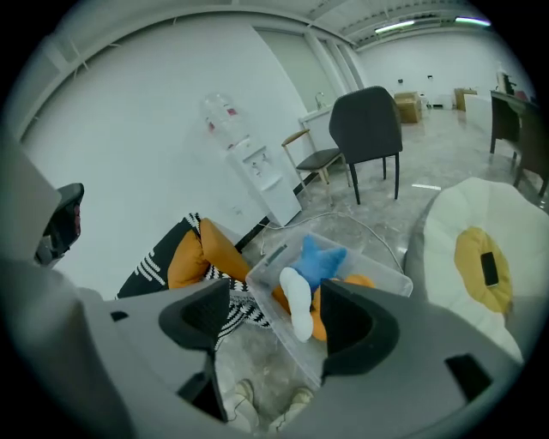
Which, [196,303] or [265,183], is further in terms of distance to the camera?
[265,183]

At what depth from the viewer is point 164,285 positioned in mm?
850

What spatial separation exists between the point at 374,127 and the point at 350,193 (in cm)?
71.6

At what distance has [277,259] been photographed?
730 mm

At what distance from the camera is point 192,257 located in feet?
1.922

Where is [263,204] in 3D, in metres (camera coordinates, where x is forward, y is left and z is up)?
(1.206, 0.093, 0.131)

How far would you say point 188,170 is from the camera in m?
0.938

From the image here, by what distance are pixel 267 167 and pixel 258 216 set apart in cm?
55.9

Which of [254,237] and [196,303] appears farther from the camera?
[254,237]

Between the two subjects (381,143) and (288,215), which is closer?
(381,143)

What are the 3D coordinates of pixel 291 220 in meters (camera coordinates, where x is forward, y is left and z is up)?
(1.319, -0.179, -0.024)

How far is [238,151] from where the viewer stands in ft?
2.875

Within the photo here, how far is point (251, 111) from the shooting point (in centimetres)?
109.5

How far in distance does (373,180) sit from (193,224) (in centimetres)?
174.3

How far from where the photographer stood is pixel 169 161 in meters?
0.836

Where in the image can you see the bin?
(273,255)

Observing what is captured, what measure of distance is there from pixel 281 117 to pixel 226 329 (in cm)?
201.7

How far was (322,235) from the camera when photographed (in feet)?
3.213
